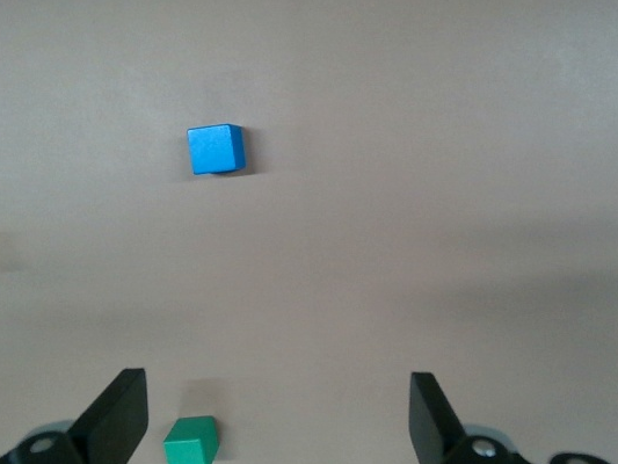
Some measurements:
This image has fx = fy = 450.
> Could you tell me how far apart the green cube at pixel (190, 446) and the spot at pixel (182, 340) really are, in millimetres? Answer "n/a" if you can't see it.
124 mm.
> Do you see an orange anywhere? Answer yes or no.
No.
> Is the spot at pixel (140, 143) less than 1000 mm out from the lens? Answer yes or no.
Yes.
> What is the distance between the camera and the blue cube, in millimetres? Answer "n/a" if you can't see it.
473 mm.
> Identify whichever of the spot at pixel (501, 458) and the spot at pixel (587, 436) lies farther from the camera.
The spot at pixel (587, 436).
